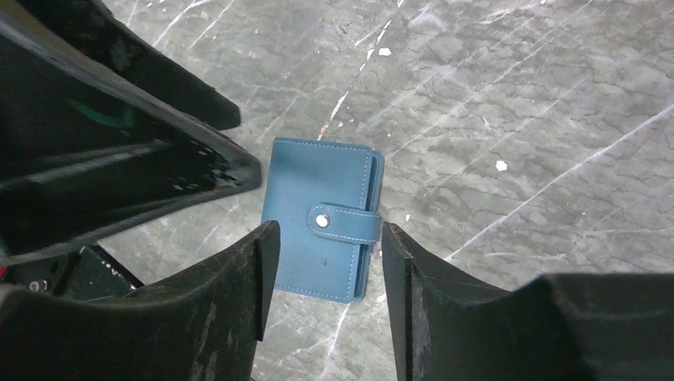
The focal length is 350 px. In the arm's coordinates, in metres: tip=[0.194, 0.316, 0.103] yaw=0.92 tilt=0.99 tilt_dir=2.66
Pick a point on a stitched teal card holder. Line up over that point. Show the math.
Stitched teal card holder: pixel (326, 174)
Going straight down, the gripper lands at: (364, 229)
Error right in the picture ≈ -0.026 m
Error up in the picture ≈ 0.036 m
Picture right, in the arm's axes = (cos(yaw), sin(yaw)) = (cos(0.92), sin(0.92)) = (0.606, 0.796)
Picture up, in the arm's axes = (-sin(yaw), cos(yaw)) = (-0.796, 0.606)
Move = error right × picture right + error up × picture up = -0.026 × (0.606, 0.796) + 0.036 × (-0.796, 0.606) = (-0.044, 0.001) m
Goal = tip + move = (0.194, 0.316) + (-0.044, 0.001) = (0.150, 0.317) m
Distance to move = √((-0.044)² + 0.001²) = 0.044 m
Lined up to begin with (within 0.02 m)? 0.044 ≥ 0.02, so no
